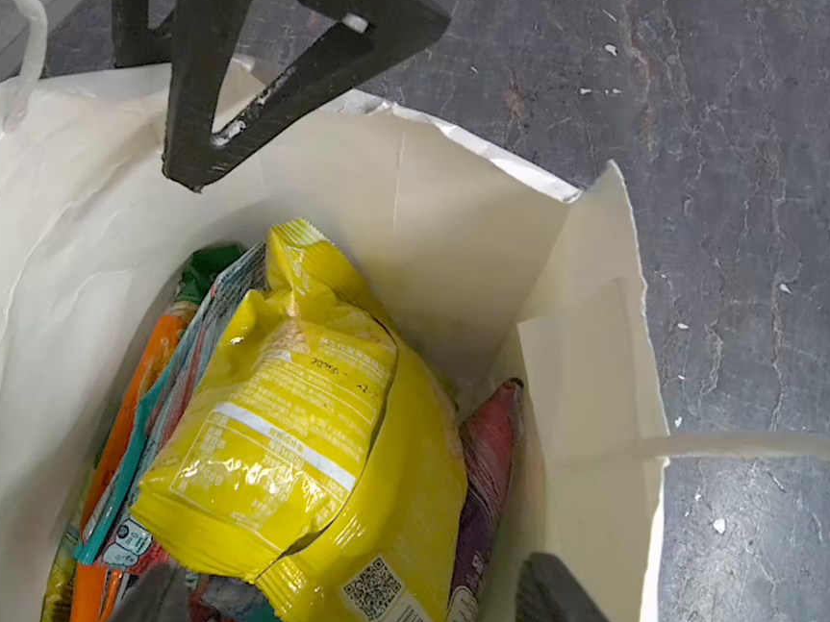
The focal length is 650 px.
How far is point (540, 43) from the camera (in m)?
0.511
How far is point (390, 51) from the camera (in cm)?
15.5
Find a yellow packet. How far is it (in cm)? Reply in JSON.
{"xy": [300, 488], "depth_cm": 19.6}
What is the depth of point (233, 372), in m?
0.219
